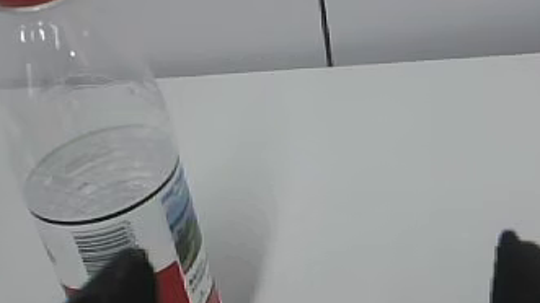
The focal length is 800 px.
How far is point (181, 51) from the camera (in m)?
0.66
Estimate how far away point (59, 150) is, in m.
0.31
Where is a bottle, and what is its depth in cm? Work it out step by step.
Location: (106, 188)
Endpoints: (24, 194), (178, 152)
Apparent size = √((178 - 24)² + (194 - 152)²) = 160 px
Actual size ≈ 6.2 cm
Depth = focal length × actual size / apparent size = 800 × 6.2 / 160 = 31.0 cm
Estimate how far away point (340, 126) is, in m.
0.56
